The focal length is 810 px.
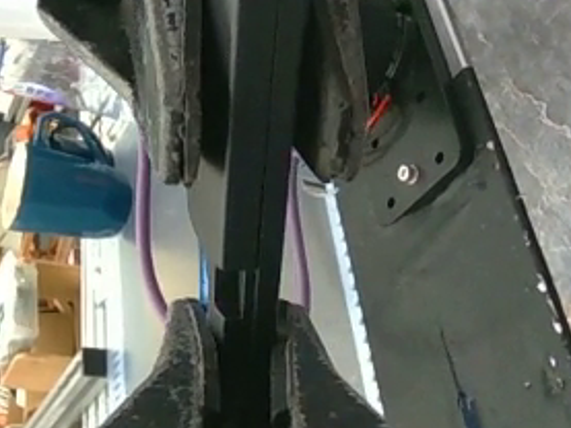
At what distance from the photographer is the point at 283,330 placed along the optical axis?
0.121m

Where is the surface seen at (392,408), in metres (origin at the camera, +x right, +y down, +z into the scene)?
(0.012, 0.022, 0.093)

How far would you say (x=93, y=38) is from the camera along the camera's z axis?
0.149 metres

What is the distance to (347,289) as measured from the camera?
1.500ft

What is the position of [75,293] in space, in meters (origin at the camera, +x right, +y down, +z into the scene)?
(-0.778, 0.293, 2.958)

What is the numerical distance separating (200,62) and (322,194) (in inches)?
15.56

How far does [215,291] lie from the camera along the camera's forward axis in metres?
0.117

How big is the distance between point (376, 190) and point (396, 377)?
0.100m

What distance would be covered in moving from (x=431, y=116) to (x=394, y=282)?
0.286ft

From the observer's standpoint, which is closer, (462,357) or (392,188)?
(462,357)

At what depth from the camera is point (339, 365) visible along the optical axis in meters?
0.109

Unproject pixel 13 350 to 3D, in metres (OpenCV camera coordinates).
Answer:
(-0.909, 0.457, 2.659)

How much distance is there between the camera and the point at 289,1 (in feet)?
0.313

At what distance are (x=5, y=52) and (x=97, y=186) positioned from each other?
15.2 cm

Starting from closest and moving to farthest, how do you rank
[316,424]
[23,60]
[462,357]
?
[316,424]
[462,357]
[23,60]

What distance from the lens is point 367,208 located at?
451 millimetres

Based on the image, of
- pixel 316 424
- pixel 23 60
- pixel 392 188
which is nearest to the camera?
pixel 316 424

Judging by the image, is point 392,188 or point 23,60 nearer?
point 392,188

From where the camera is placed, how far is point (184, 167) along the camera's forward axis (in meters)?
0.101

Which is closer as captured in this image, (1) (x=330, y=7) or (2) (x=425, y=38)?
(1) (x=330, y=7)

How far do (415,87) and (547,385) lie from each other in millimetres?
170

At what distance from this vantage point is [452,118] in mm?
393

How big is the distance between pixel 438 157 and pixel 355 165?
0.299 metres
